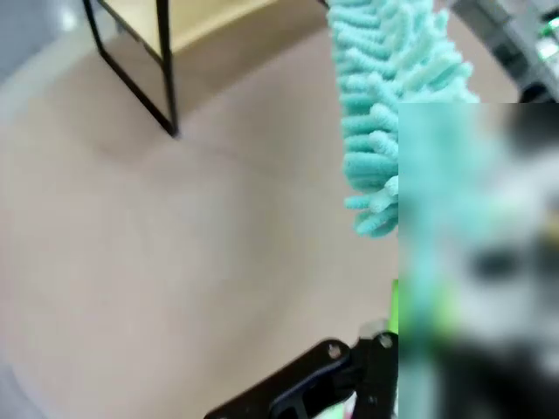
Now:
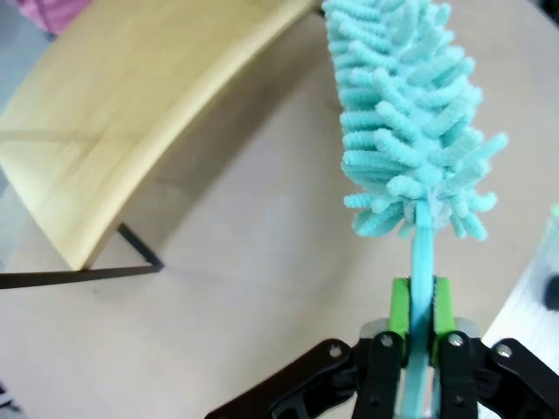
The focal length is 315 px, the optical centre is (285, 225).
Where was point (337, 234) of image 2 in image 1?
[302, 155]
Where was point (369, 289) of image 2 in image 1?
[322, 199]
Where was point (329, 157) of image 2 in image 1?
[300, 107]
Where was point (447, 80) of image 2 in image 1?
moved
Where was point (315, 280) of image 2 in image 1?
[284, 180]
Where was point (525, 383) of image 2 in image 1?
on the gripper
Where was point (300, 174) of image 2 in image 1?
[280, 111]
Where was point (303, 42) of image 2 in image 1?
[291, 36]
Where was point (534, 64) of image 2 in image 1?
hidden
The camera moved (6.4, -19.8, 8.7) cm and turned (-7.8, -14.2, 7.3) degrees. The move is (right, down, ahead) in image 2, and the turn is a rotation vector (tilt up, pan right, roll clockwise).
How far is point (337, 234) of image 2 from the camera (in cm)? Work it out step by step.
In image 1: (302, 155)
Lens distortion: small
With the camera's turn undone = (302, 155) rotated by (7.8, 14.2, -7.3) degrees = (372, 97)
Parallax in y = 97 - 234 = -137 px
Pixels from centre = 97 - 225 = -128 px
Depth = (focal length · move down - pixels from centre · move ahead) / parallax = (315 · (-19.8) - (-128) · 8.7) / (-137) = (-6237 - (-1113.6)) / (-137) = -5123.4 / (-137) = 37.4 cm
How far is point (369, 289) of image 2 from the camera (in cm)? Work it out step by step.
In image 1: (322, 199)
Lens distortion: small
With the camera's turn undone = (322, 199) rotated by (7.8, 14.2, -7.3) degrees = (400, 142)
Parallax in y = 142 - 289 = -147 px
Pixels from centre = 142 - 225 = -83 px
Depth = (focal length · move down - pixels from centre · move ahead) / parallax = (315 · (-19.8) - (-83) · 8.7) / (-147) = (-6237 - (-722.1)) / (-147) = -5514.9 / (-147) = 37.5 cm
